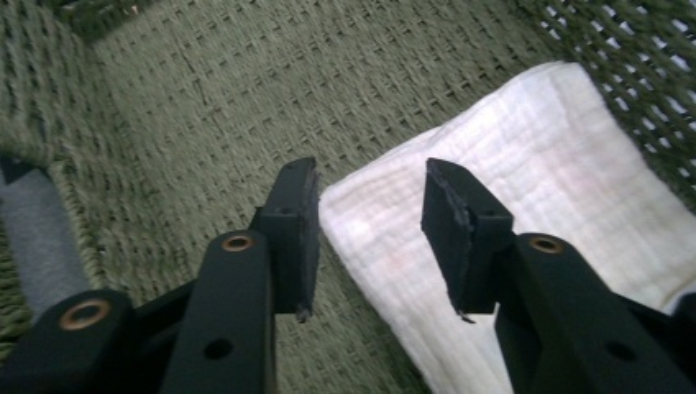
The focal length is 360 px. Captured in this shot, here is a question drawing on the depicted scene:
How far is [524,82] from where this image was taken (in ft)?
0.552

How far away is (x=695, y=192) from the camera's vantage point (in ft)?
0.556

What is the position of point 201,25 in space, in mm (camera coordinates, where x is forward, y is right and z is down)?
(242, -100, -117)

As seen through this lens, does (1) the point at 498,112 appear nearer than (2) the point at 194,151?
Yes

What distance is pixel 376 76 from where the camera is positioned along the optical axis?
8.46 inches

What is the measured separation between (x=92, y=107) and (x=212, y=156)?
0.248 ft

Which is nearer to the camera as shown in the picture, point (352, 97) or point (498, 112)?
point (498, 112)

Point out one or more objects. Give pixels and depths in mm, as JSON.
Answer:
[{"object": "cloth", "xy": [526, 173], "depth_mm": 169}]

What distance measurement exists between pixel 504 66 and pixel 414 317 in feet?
0.489

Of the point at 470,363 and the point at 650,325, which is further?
the point at 470,363

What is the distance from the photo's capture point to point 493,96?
0.559ft

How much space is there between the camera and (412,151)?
0.173 metres

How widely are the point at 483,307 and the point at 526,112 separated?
0.385ft

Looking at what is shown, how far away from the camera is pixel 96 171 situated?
183mm

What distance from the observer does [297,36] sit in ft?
0.750

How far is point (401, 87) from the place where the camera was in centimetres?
21.1

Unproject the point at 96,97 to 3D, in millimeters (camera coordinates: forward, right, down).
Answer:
(224, -160, -63)
